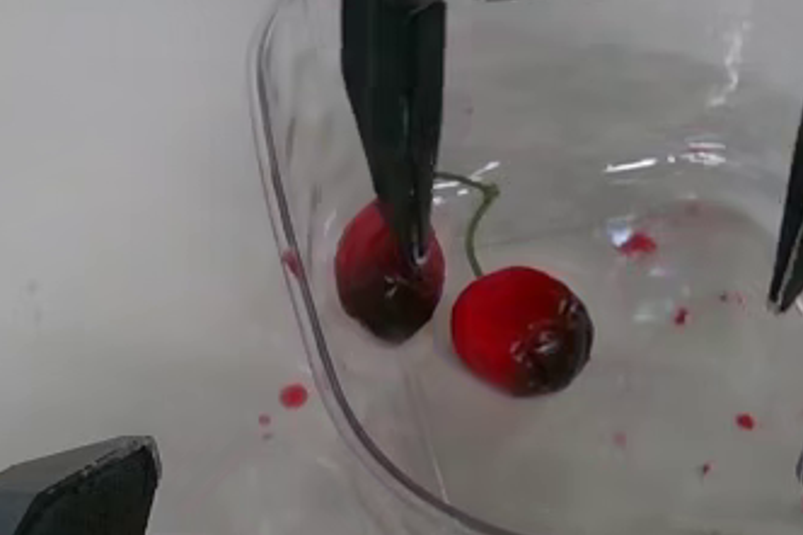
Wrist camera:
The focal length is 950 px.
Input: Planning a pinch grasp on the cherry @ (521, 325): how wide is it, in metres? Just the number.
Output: 0.034
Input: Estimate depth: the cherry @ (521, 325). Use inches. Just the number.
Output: 8.8
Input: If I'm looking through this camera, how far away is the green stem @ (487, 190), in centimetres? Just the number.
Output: 27.2
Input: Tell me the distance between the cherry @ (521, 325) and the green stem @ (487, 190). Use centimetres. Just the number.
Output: 6.4
